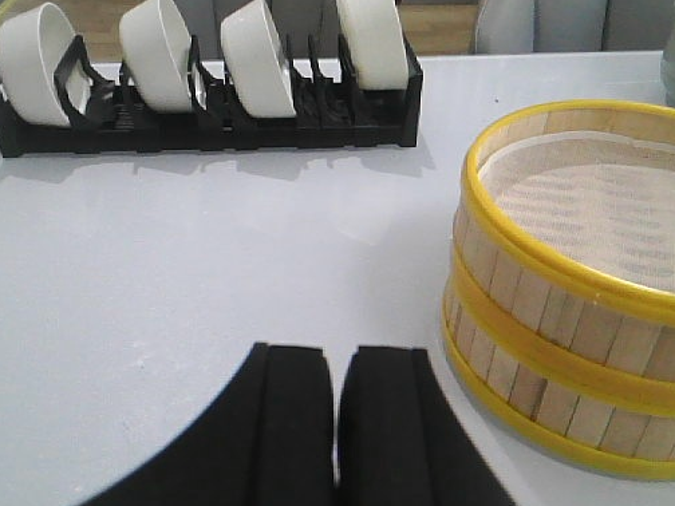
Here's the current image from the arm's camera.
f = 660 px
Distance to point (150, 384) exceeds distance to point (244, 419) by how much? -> 32.8 centimeters
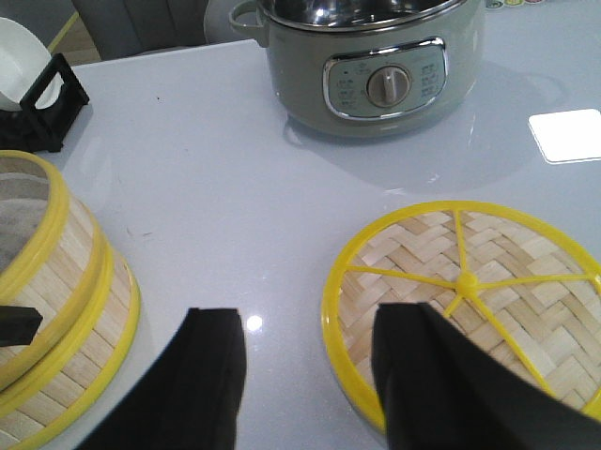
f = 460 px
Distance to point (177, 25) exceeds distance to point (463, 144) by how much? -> 91.6 centimeters
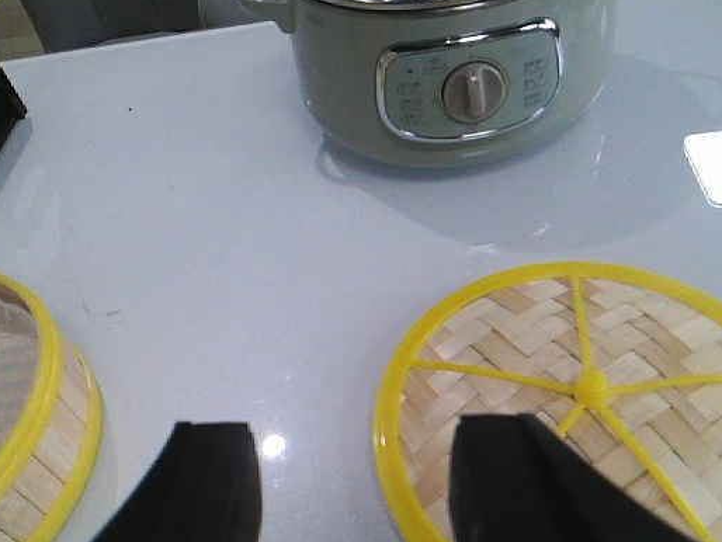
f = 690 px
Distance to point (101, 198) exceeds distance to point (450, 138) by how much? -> 10.1 centimeters
